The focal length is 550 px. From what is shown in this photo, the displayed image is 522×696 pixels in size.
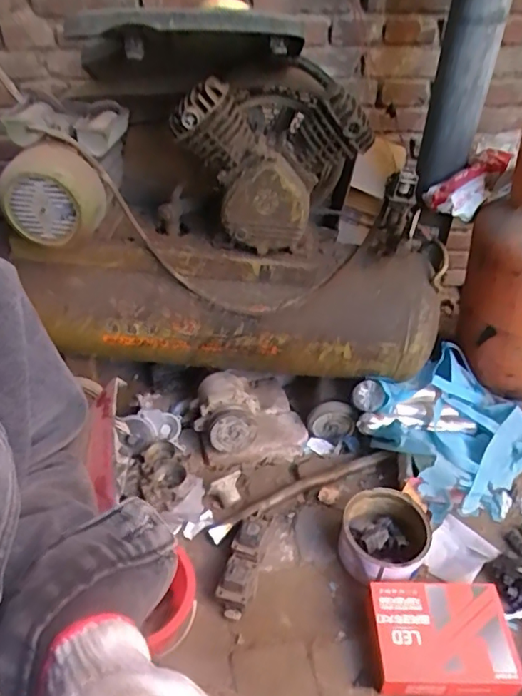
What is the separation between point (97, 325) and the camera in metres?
1.073

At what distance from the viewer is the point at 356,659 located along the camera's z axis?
0.862m

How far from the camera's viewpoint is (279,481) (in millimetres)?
1136

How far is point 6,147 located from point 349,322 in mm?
874

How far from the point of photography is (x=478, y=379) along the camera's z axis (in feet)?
4.258

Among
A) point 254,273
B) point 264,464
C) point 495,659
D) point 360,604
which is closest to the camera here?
point 495,659

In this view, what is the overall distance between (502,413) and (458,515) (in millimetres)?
250

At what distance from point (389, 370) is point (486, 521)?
1.138ft

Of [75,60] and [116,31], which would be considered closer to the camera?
[116,31]

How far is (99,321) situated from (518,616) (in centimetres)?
90.9

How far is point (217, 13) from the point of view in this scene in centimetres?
76.7

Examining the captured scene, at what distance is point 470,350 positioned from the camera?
4.218ft

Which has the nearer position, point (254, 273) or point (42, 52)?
point (254, 273)

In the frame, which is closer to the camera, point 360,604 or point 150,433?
point 360,604

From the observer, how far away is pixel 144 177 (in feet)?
3.479

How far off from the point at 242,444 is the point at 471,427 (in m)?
0.493

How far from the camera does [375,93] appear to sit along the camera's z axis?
108.4 centimetres

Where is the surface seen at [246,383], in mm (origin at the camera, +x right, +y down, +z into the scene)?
(-32, 78, 1210)

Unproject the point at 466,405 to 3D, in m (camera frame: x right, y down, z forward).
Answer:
(0.449, 0.125, 1.198)

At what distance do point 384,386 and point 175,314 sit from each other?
0.446 metres

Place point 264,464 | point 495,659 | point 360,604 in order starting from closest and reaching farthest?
point 495,659, point 360,604, point 264,464

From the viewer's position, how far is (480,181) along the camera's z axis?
42.89 inches

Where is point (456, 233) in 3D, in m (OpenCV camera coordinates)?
(0.526, -0.307, 1.474)
